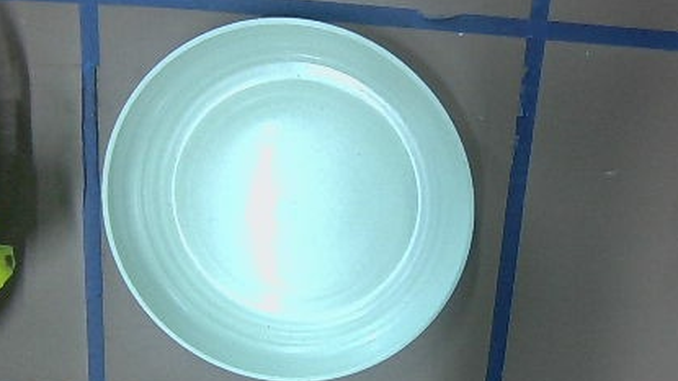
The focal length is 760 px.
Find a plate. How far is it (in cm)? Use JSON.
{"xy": [288, 197], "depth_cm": 42.3}
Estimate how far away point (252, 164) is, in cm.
41.8
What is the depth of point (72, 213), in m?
0.433
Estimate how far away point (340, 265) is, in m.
0.432
